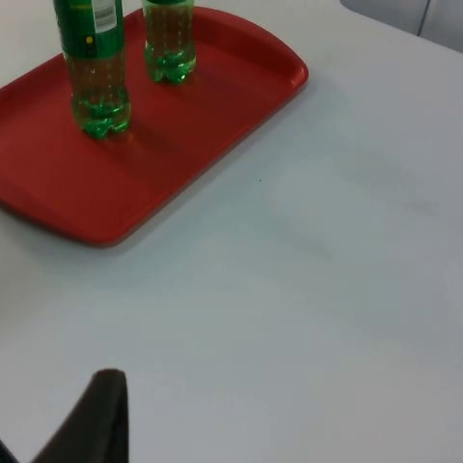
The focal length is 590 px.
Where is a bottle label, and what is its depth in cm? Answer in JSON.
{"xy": [91, 24], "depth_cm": 52.2}
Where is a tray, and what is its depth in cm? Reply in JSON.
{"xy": [17, 144], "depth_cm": 62.1}
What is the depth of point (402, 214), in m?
0.531
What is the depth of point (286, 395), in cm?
42.1
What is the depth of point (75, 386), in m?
0.432
